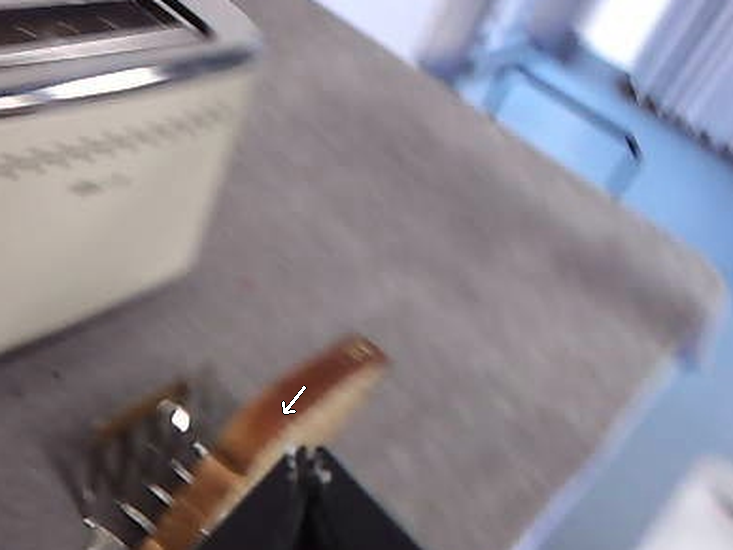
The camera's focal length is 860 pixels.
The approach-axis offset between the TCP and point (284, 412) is 0.171 m.
